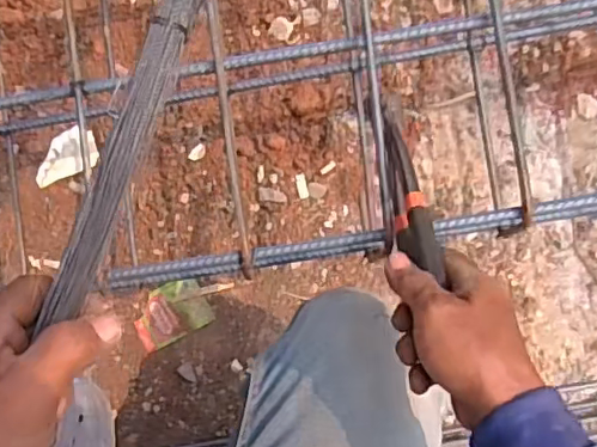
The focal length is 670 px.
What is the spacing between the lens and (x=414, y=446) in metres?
0.508

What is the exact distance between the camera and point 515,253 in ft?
2.721

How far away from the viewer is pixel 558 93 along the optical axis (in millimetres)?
867

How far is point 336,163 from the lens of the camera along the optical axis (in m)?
0.826

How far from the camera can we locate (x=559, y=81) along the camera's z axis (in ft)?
2.852

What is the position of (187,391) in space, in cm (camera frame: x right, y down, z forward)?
(-13.4, 20.1, 76.6)

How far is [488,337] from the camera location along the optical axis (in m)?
0.407

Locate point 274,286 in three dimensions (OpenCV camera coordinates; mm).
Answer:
(-33, 78, 796)

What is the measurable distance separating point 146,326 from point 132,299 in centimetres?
4.2

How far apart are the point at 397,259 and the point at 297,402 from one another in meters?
0.144

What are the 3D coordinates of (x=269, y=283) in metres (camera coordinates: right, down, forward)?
(-0.039, 0.075, 0.796)

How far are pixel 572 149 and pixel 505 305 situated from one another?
481 millimetres

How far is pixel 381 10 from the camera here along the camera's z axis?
0.874 meters

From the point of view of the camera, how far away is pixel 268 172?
81.7 cm

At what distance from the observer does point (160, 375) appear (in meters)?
0.764
